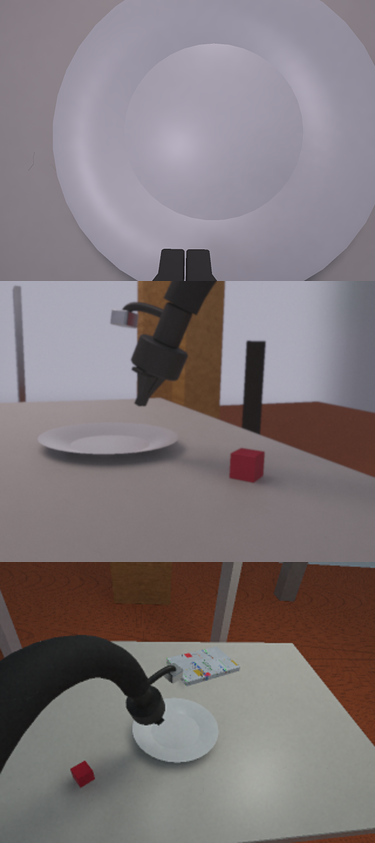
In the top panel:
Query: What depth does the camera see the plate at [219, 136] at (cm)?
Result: 18.9 cm
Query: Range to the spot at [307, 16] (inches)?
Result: 7.0 in
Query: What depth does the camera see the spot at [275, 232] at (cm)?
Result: 17.3 cm
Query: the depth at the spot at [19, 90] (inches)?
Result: 8.4 in
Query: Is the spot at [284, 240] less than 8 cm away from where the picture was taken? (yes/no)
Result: no
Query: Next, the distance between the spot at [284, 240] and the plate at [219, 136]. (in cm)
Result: 8.2 cm
